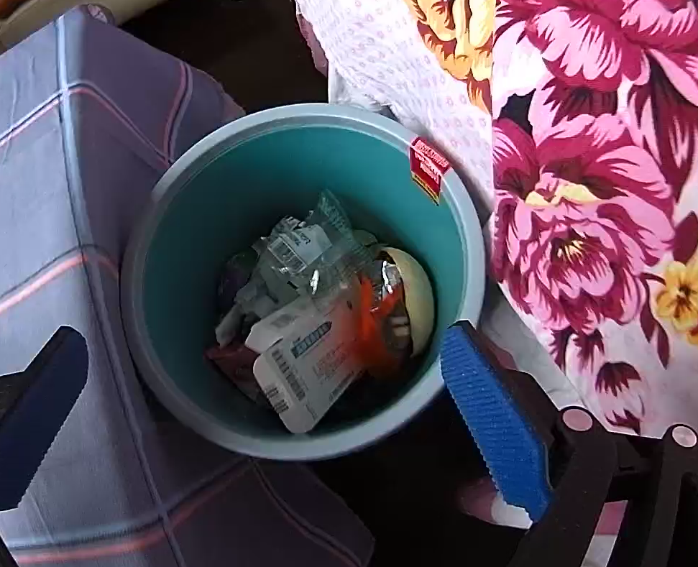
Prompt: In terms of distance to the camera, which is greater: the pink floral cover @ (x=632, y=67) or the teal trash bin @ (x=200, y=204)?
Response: teal trash bin

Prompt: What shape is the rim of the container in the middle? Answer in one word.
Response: Round

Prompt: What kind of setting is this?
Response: It looks like an indoor spot between pieces of draped fabric, above a dark floor.

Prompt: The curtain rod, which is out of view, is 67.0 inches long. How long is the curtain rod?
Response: The curtain rod is 67.0 inches long.

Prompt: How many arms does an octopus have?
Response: An octopus has eight arms.

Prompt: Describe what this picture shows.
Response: A gripper's two blue-padded fingers are held over a teal bin with discarded packaging in it, with a plaid cloth on the left and floral fabric on the right.

